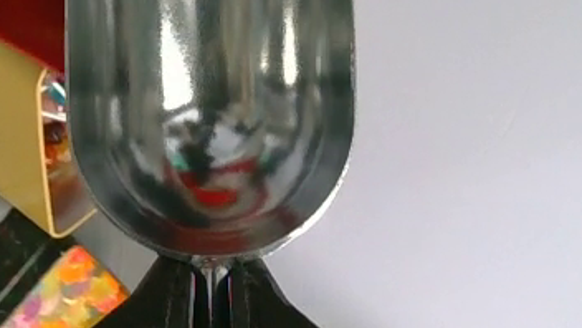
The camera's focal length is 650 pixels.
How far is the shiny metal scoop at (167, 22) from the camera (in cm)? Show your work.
Physical size ≈ 5.4 cm
Opposite edges: (66, 22), (353, 22)
Apparent size = 353 - 66 = 287 px
Distance from the camera = focal length × physical size / apparent size = 650 × 5.4 / 287 = 12.2 cm
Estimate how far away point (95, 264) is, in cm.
36.6
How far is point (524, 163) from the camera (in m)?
0.530
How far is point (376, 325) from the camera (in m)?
0.744
